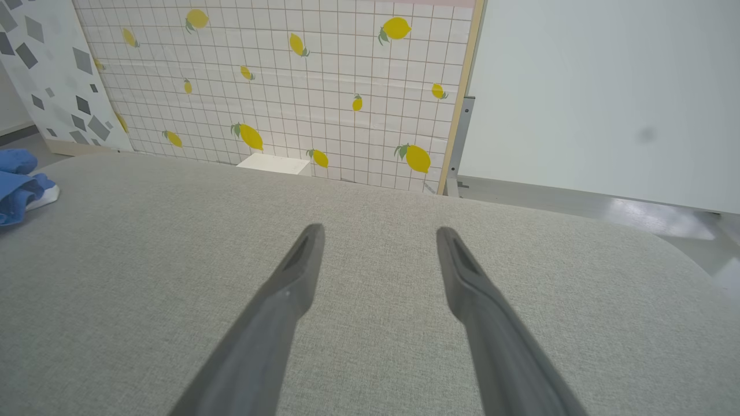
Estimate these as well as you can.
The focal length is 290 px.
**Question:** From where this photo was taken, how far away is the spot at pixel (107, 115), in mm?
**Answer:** About 1088mm from the camera.

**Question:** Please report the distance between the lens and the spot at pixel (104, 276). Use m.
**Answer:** That's 0.271m.

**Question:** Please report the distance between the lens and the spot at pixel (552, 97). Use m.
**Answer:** Somewhere near 0.881m.

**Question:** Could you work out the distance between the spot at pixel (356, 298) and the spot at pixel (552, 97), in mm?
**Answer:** Just about 949mm.

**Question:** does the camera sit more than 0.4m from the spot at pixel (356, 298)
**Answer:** No

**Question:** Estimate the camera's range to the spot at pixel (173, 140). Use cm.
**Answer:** I'd estimate 109.2cm.

